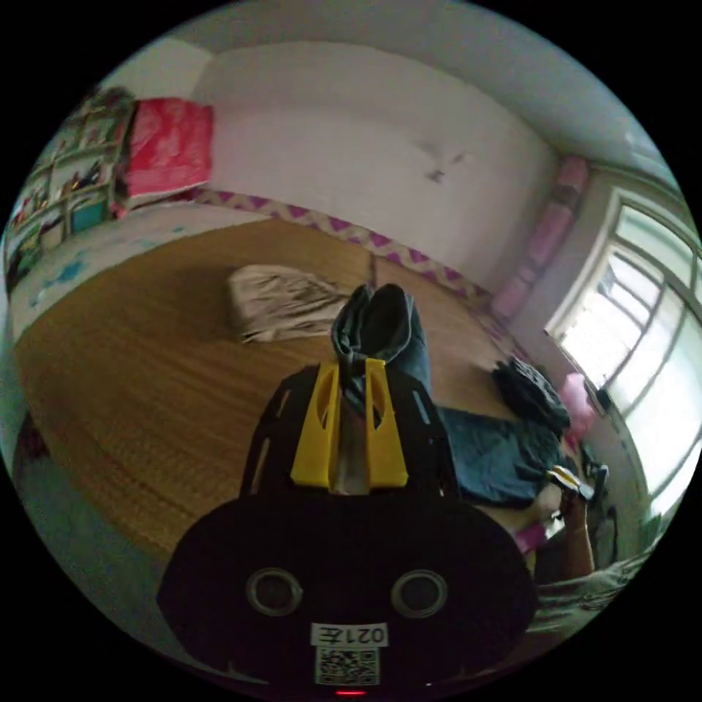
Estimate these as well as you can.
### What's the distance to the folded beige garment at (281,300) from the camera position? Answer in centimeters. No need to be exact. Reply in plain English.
Relative to the camera, the folded beige garment at (281,300) sits at a depth of 56 cm.

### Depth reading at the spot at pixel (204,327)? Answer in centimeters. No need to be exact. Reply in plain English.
In this image, the depth of the spot at pixel (204,327) is roughly 42 cm.

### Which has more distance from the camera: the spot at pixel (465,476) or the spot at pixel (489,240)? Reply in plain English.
Ranking the spot at pixel (489,240) and the spot at pixel (465,476) by depth, the farther comes out as the spot at pixel (489,240).

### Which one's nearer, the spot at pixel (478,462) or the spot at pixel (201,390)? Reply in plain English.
Of the spot at pixel (201,390) and the spot at pixel (478,462), the one nearer the lens is the spot at pixel (201,390).

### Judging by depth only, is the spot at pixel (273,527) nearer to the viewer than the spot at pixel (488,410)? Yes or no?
yes

